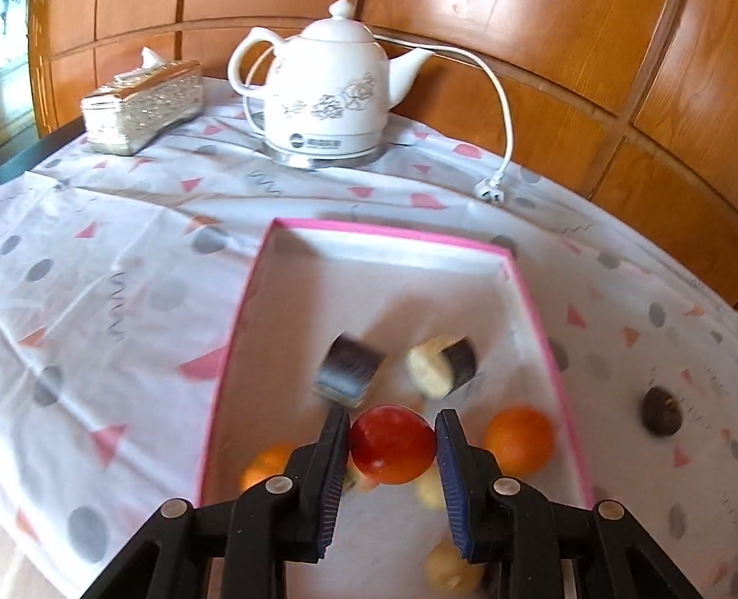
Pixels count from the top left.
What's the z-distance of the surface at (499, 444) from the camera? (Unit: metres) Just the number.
0.156
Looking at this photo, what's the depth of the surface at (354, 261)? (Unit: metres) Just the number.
0.265
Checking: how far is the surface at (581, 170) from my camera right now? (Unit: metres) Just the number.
0.398
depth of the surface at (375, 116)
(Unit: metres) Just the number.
0.353
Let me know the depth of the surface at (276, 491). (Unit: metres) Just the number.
0.072
